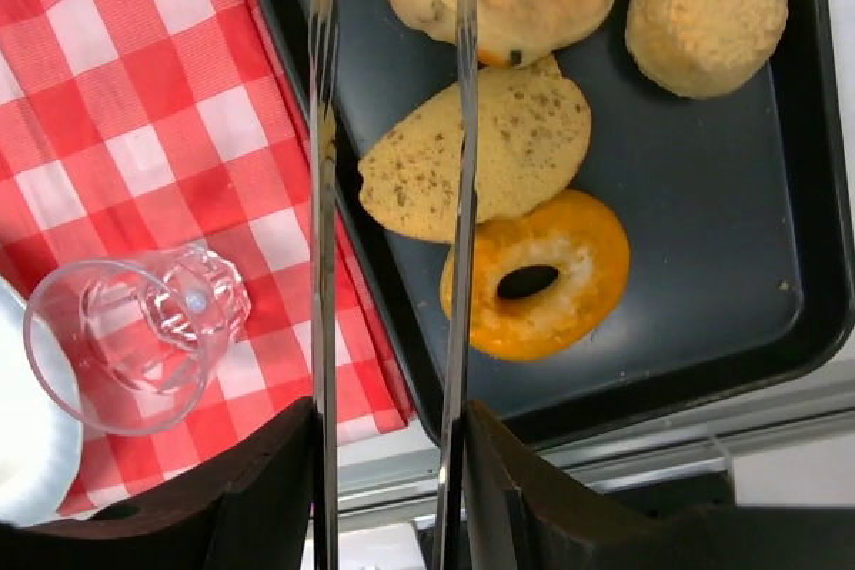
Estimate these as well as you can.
From the camera's view, which way should the gripper move to reach the bread @ 701,49: right or left?
right
Facing the same way as the lens, would the plate @ 9,443 be off to your right or left?
left
Would cropping away the left half of this picture keep the bread @ 701,49 in view?
yes
To drag the plate @ 9,443 toward the centre of the photo, which way should it be pulled, left or right?
right
To get rid of the part of the tray @ 727,193 with a single half-width crop, which side should I cut away, right or left?
right
